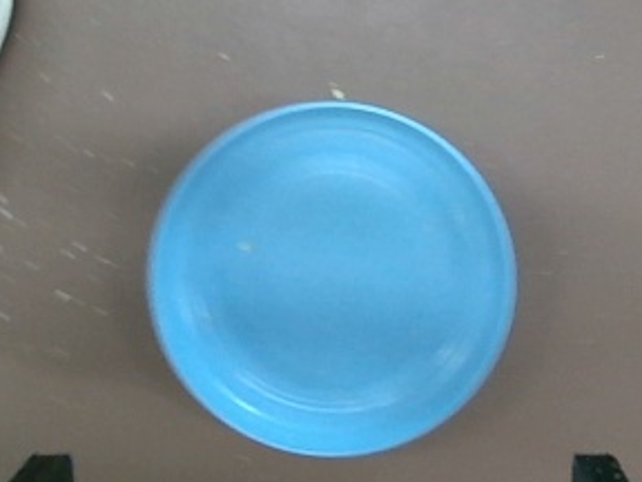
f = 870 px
> In this picture, how far from the camera is pixel (288, 103)?
48.6 centimetres
> Let me know the depth of pixel (634, 52).
47.4 centimetres
> the depth at pixel (277, 36)?
47.7 centimetres
> Based on this photo, what's the distance between pixel (288, 103) and pixel (208, 105)?
4.5 centimetres
